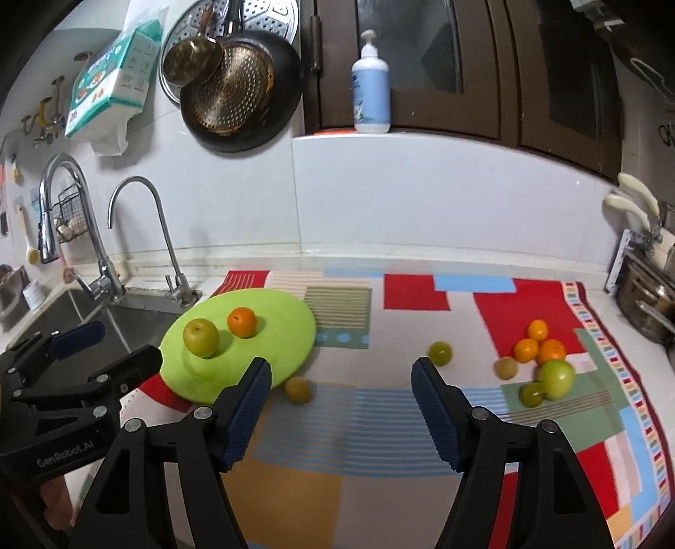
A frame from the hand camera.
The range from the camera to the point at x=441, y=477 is 0.170 meters.
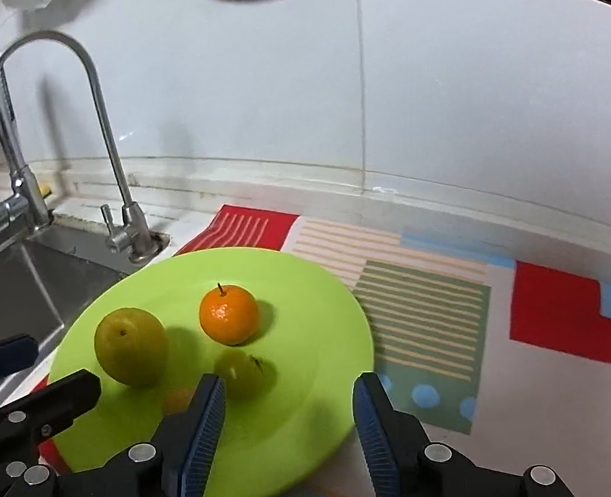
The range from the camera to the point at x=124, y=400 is 0.202 meters.
